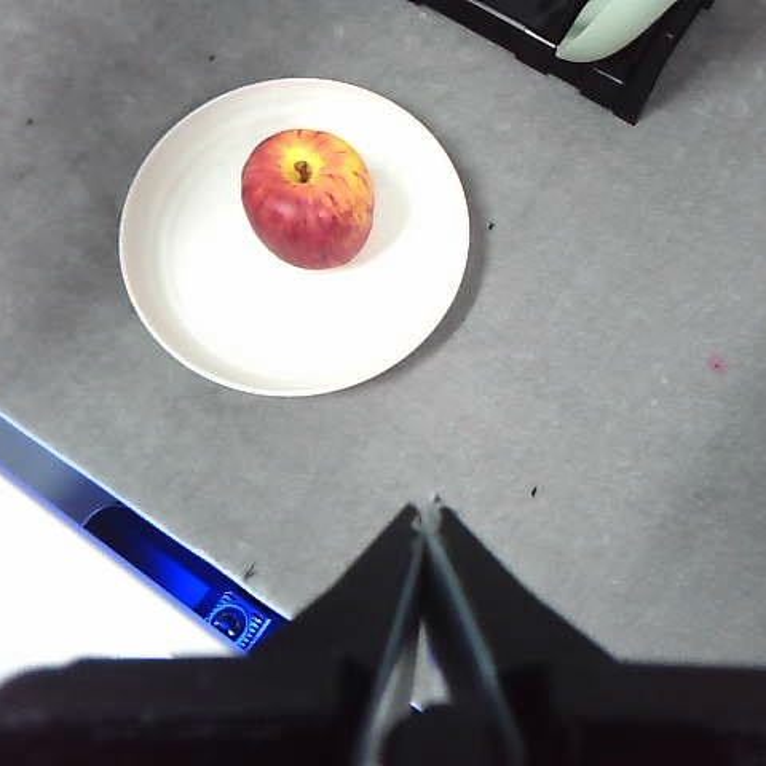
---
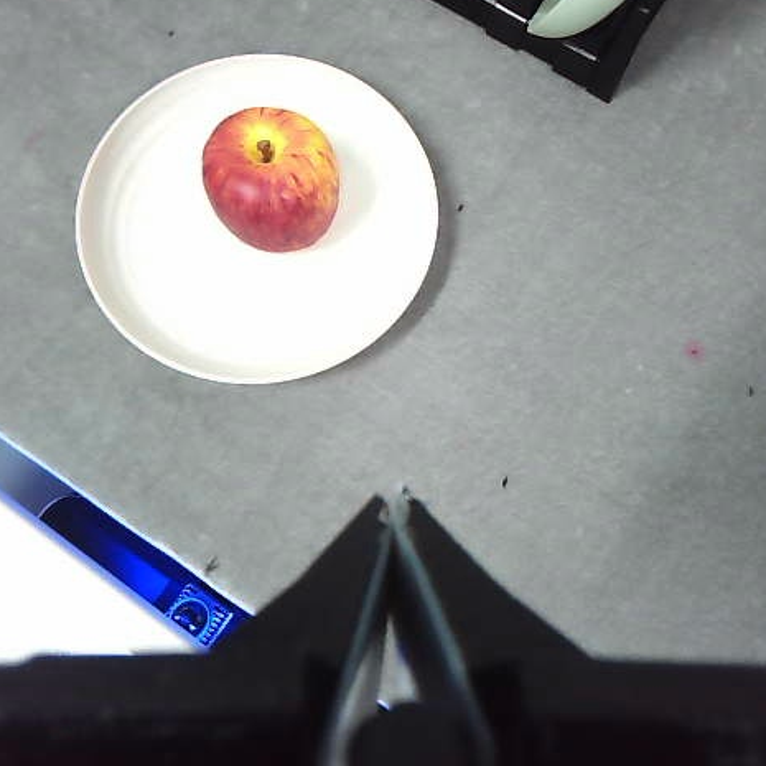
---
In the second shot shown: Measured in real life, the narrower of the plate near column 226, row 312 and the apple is the apple.
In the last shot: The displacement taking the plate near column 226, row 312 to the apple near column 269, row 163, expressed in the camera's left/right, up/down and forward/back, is 1 inch right, 3 inches up and 2 inches back.
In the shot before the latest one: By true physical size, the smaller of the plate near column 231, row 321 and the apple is the apple.
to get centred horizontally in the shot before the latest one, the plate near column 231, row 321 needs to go right.
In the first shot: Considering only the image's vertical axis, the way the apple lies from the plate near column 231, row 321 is up.
